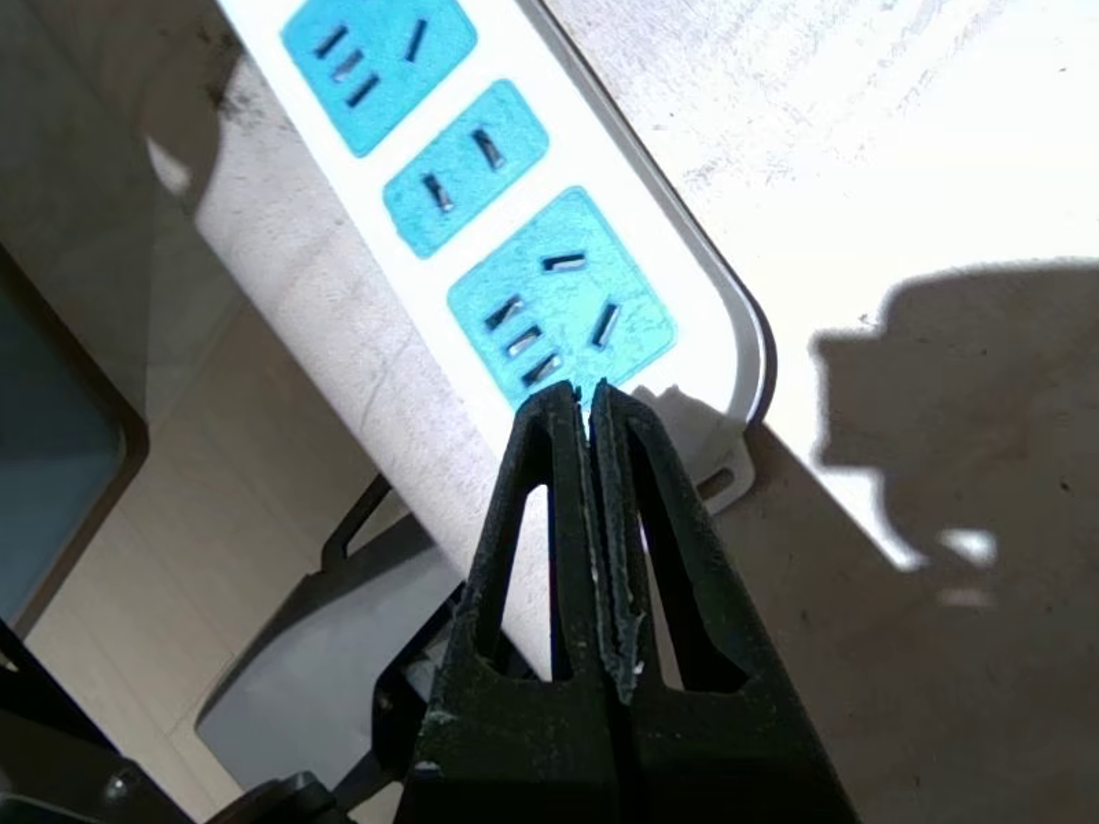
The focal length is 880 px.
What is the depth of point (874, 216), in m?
0.159
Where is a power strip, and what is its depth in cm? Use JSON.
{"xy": [561, 279], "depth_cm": 17.0}
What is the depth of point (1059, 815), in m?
0.151
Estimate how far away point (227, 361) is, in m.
1.221
